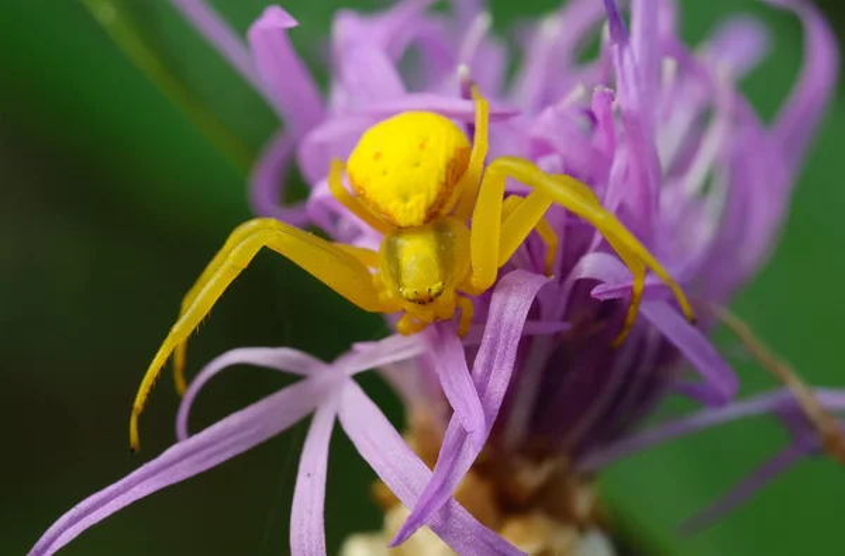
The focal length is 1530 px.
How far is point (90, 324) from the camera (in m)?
0.062
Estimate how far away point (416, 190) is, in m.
0.052
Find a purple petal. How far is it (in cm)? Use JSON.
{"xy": [487, 389], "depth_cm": 5.0}
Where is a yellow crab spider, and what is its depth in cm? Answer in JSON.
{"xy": [417, 234], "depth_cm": 5.3}
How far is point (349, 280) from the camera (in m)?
0.053
